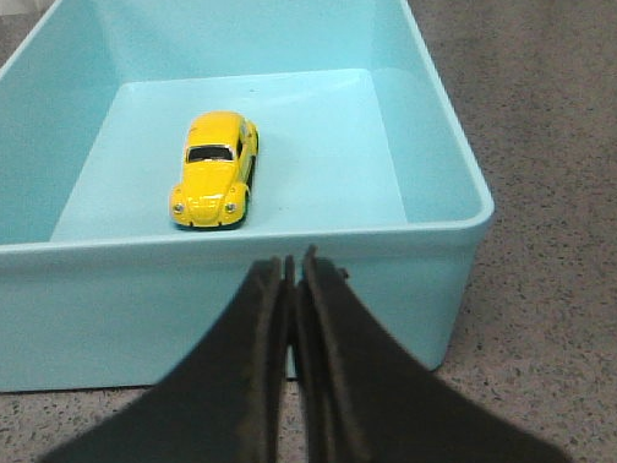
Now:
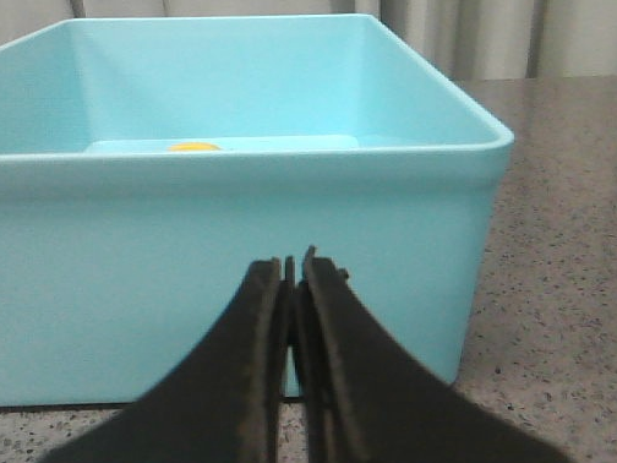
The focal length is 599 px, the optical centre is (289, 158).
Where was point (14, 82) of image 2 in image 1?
[46, 64]
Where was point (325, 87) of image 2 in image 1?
[339, 24]
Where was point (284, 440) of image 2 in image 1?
hidden
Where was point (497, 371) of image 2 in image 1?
[479, 347]
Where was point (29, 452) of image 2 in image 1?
hidden
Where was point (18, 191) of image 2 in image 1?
[86, 265]
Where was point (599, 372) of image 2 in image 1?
[563, 347]
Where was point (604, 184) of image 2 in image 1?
[603, 127]
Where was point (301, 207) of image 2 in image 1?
hidden
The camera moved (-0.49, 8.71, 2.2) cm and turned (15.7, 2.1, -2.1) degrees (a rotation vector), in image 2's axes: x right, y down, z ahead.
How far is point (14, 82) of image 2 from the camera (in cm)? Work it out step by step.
Same point in image 1: (46, 64)
Lens distortion: small
With the camera's turn undone = (46, 64) rotated by (-15.7, -2.1, 2.1) degrees = (22, 220)
Disparity in y = 220 - 82 = 138 px
Pixels from centre = 220 - 158 = 62 px
Depth = (focal length * move down - pixels from centre * move ahead) / disparity = (599 * 8.71 - 62 * 2.2) / 138 = (5217.29 - 136.4) / 138 = 5080.89 / 138 = 36.8 cm
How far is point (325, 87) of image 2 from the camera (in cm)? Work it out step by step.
Same point in image 1: (339, 24)
Lens distortion: small
With the camera's turn undone = (339, 24) rotated by (-15.7, -2.1, 2.1) degrees = (318, 192)
Disparity in y = 192 - 87 = 105 px
Pixels from centre = 192 - 158 = 34 px
Depth = (focal length * move down - pixels from centre * move ahead) / disparity = (599 * 8.71 - 34 * 2.2) / 105 = (5217.29 - 74.8) / 105 = 5142.49 / 105 = 49.0 cm
